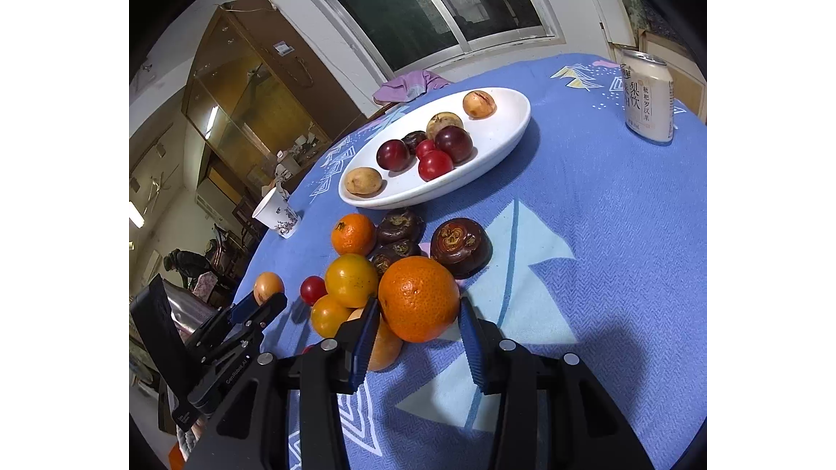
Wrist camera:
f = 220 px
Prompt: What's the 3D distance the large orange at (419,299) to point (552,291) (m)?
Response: 0.077 m

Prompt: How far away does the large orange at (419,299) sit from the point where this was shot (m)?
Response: 0.104 m

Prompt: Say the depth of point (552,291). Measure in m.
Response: 0.110 m

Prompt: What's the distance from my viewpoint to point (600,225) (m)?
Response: 0.112 m

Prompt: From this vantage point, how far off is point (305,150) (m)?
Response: 1.358 m

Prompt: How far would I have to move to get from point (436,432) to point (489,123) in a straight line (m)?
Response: 0.306 m

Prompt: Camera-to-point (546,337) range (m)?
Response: 0.098 m

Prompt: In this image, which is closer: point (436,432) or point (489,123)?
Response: point (436,432)

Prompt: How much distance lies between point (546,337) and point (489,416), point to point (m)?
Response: 0.052 m

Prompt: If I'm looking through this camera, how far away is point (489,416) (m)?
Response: 0.087 m

